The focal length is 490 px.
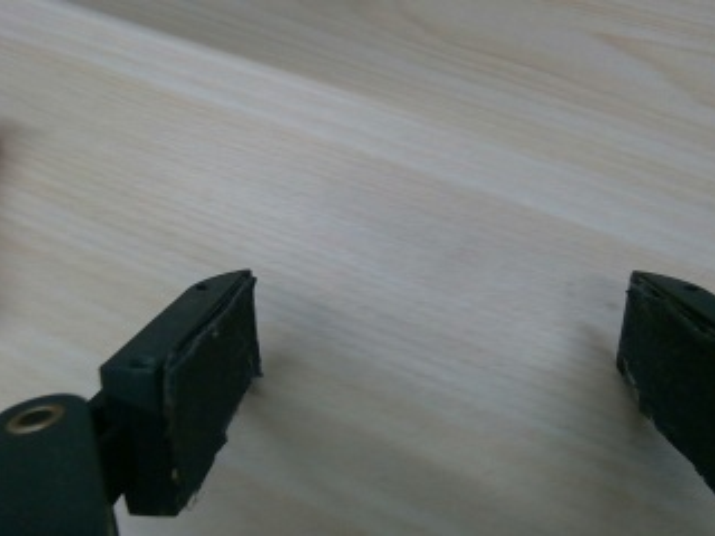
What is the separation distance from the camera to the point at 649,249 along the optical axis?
114 mm

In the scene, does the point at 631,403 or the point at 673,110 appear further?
the point at 673,110

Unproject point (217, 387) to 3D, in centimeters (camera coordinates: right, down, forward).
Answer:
(-2.1, 1.8, 7.6)

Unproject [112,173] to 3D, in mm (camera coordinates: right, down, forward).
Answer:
(-65, -26, 136)

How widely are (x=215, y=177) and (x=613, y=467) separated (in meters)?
0.12

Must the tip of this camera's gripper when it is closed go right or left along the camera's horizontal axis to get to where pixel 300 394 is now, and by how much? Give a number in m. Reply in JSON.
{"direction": "left", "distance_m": 0.030}

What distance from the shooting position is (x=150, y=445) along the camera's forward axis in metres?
0.06

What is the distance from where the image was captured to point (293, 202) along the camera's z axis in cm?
12.7

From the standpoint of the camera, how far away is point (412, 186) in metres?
0.13

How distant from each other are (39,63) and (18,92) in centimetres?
1.3

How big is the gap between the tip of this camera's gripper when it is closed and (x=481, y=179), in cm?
3.7

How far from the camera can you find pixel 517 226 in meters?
0.12

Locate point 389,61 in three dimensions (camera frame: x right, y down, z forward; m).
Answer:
(0.010, -0.063, 0.148)

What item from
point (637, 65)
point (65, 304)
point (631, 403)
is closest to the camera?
point (631, 403)

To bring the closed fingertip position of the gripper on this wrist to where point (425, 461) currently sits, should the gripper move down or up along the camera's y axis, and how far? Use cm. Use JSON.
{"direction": "down", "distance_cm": 3.2}

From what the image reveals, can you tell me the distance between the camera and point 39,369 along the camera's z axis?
11.3cm

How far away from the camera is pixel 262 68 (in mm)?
150

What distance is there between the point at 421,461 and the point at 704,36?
0.513 ft

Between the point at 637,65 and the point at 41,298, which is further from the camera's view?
the point at 637,65

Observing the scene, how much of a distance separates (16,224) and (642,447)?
0.515ft

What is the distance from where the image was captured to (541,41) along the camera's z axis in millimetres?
148

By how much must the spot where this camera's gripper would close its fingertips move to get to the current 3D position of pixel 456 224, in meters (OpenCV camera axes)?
(0.007, -0.017, 0.010)

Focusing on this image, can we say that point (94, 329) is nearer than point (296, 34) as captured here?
Yes

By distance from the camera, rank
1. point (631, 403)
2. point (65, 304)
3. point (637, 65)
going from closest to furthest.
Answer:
point (631, 403)
point (65, 304)
point (637, 65)

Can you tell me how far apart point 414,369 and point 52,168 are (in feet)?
0.37

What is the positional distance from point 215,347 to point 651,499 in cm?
8.7

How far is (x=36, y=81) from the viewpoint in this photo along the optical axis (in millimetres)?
155
